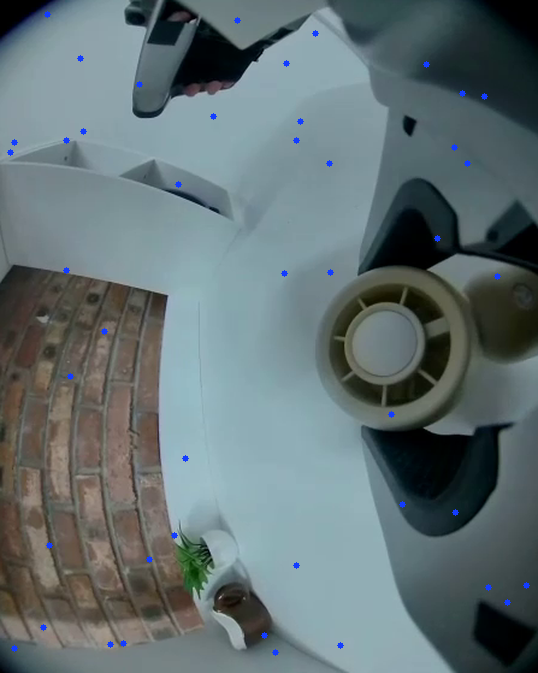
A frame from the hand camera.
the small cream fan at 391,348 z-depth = 7.4 centimeters
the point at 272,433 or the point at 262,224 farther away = the point at 262,224
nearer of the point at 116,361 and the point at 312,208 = the point at 312,208
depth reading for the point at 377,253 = 7.7 centimeters
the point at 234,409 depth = 24.6 centimeters
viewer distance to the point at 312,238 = 20.1 centimeters
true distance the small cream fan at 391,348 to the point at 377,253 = 4.6 centimeters
